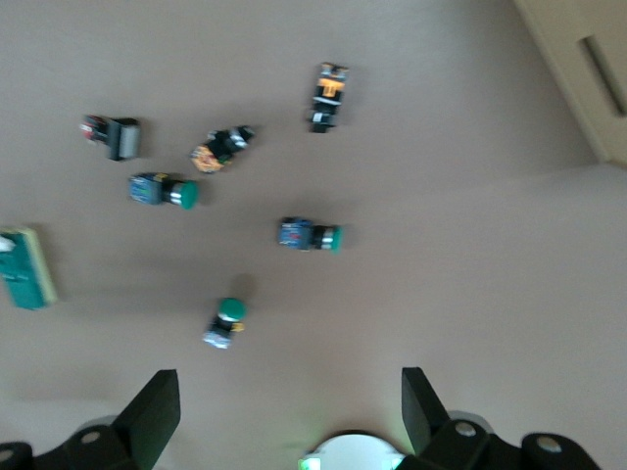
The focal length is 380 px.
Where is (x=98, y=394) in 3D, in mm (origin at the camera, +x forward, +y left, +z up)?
(672, 389, -282)

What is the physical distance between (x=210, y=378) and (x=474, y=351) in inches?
17.09

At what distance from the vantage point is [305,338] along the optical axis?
1.950 feet

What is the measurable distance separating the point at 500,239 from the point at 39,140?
2.044 feet

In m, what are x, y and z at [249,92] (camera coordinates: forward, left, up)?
(0.452, 0.080, 0.172)

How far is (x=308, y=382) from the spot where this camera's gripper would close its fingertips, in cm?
50.2

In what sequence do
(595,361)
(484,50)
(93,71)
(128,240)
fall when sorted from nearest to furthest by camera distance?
(484,50), (93,71), (128,240), (595,361)

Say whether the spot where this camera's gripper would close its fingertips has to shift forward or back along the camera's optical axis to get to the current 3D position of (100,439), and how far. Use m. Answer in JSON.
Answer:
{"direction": "back", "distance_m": 0.062}

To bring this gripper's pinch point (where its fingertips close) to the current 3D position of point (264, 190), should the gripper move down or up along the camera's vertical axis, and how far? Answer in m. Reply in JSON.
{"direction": "up", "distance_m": 0.121}

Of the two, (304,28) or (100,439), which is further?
(304,28)

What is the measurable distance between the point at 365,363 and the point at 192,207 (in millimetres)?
360

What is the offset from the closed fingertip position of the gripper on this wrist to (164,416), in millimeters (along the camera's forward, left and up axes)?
(-29, 43, -5)

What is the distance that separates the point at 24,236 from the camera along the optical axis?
530mm

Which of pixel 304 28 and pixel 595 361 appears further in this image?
pixel 595 361

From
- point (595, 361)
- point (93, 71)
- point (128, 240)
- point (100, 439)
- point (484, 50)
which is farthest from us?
point (595, 361)

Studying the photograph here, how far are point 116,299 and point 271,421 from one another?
0.340 meters

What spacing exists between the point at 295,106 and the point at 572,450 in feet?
1.407

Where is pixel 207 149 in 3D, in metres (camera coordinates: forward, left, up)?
(0.456, 0.131, 0.105)

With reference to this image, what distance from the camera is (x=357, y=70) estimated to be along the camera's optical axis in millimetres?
435

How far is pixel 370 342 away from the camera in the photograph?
1.933 feet

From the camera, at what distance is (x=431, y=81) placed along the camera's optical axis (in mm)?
436

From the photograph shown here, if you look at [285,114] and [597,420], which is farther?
[597,420]

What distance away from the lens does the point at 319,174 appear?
1.599 ft

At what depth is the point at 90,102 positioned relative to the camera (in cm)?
46.7

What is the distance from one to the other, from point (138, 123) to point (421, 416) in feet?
1.580

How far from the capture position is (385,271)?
53.8 cm

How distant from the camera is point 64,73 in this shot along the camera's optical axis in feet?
1.495
